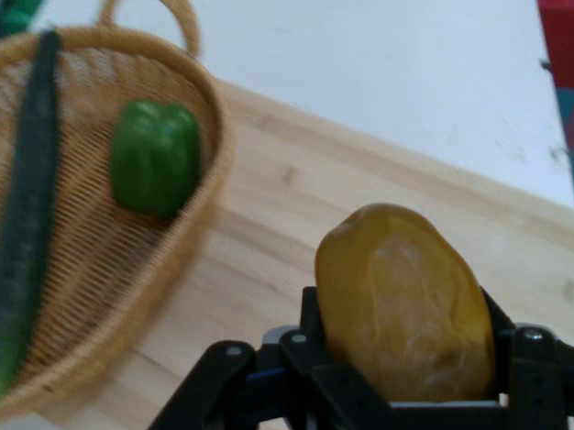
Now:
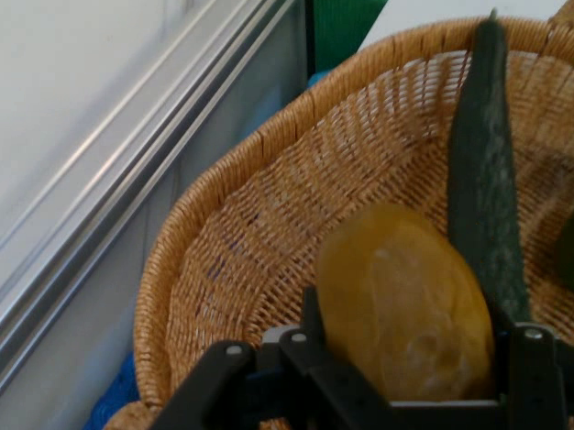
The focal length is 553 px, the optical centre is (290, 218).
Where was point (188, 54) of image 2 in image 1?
out of view
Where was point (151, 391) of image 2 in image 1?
out of view
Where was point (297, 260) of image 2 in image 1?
out of view
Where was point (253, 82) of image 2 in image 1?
out of view
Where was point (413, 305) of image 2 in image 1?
moved
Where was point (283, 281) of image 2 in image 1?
out of view
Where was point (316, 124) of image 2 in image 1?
out of view
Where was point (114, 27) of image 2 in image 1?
out of view
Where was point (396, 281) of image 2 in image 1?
moved
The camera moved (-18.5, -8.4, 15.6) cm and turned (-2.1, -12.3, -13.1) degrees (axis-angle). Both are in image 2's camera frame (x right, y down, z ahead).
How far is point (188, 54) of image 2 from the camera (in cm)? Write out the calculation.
Same point in image 1: out of view, so can't triangulate
Depth ≈ 54.7 cm
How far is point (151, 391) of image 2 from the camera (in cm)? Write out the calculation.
Same point in image 1: out of view, so can't triangulate
Depth ≈ 24.3 cm
